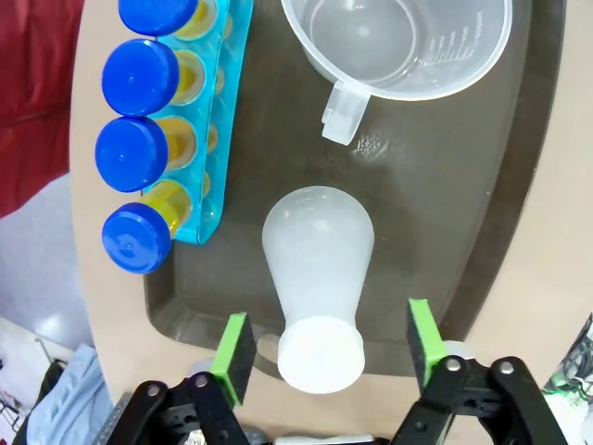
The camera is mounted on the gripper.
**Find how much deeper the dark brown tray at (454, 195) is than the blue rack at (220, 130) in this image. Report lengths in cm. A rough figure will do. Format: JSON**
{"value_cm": 3}

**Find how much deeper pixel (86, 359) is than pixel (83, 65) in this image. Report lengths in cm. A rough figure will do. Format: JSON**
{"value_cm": 103}

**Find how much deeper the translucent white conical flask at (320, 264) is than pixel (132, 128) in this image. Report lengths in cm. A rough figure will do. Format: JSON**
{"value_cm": 5}

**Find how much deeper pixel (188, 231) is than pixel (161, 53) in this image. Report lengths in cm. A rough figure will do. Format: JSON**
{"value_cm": 9}

